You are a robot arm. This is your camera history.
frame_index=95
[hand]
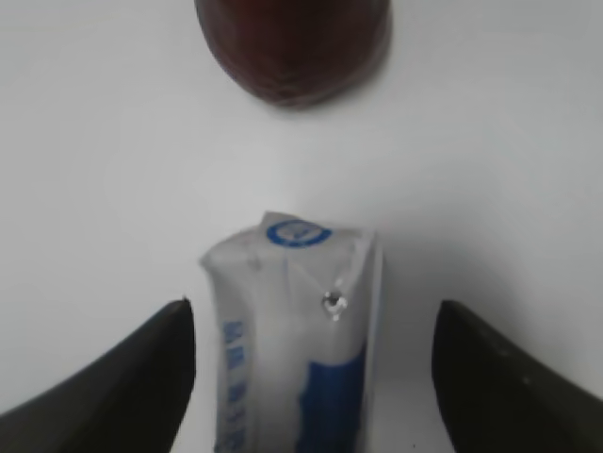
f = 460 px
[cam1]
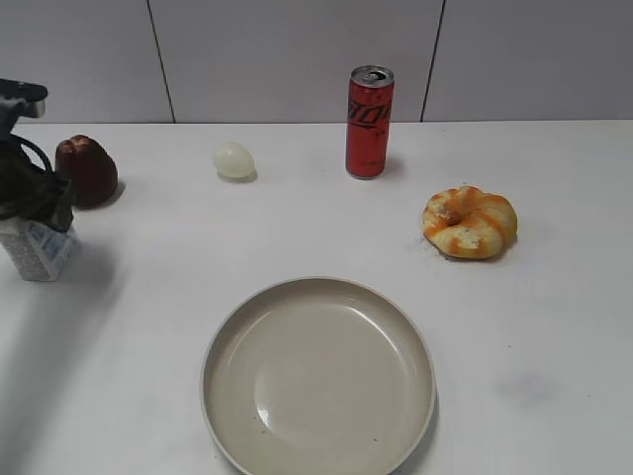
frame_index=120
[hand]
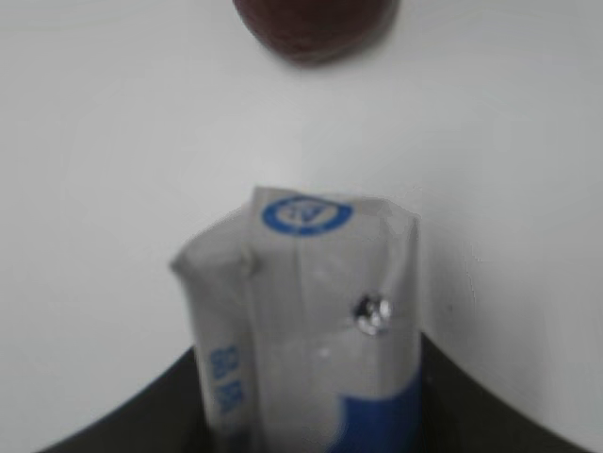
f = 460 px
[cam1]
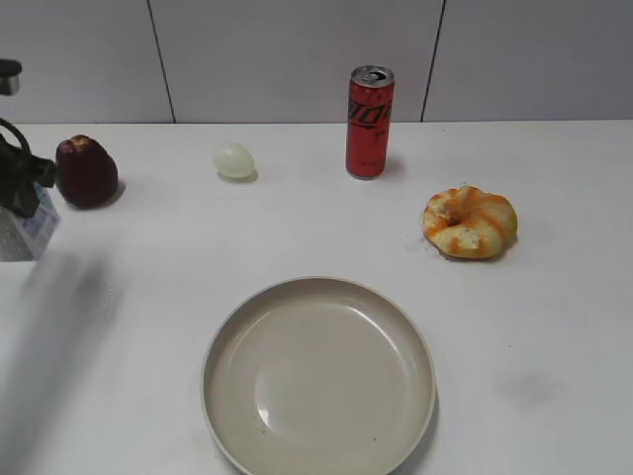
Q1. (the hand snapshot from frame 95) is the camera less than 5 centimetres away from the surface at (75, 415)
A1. no

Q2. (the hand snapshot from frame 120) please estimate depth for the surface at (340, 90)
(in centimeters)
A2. 25.4 centimetres

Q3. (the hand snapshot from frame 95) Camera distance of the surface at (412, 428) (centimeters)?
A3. 17.6 centimetres

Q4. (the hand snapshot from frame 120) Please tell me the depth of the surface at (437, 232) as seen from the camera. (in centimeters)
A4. 24.7 centimetres

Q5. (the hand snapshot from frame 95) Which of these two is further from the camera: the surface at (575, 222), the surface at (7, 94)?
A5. the surface at (7, 94)

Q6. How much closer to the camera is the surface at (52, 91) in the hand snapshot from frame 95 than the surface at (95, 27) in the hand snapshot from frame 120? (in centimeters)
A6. 6.9 centimetres

